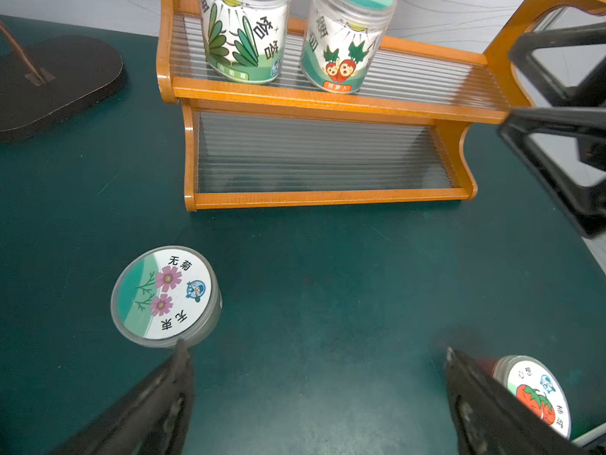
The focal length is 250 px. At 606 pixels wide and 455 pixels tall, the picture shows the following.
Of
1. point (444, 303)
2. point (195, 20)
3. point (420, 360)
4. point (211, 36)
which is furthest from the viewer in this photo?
point (444, 303)

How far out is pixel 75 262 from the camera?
1.030 feet

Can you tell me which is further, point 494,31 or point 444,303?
point 494,31

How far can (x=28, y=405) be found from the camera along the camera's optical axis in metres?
0.26

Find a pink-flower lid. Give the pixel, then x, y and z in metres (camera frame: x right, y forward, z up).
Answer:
[166,295], at (-0.120, 0.237, -0.056)

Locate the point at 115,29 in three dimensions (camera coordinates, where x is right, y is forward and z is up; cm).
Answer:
(-34.4, 48.6, 34.3)

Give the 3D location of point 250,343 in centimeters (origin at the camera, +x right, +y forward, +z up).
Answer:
(-6.2, 31.3, -12.9)

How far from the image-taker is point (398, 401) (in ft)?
1.04

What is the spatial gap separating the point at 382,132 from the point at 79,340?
0.54 metres

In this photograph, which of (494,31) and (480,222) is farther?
(494,31)

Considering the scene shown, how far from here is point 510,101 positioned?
1.212 ft

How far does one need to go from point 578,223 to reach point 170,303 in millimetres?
290

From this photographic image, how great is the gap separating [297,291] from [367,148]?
287 millimetres

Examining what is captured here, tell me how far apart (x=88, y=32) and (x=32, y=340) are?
0.47 metres

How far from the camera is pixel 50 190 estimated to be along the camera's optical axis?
1.116ft

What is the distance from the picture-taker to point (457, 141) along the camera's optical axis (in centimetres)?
47.1

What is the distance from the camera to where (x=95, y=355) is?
0.928ft

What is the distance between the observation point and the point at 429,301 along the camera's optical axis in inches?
14.94
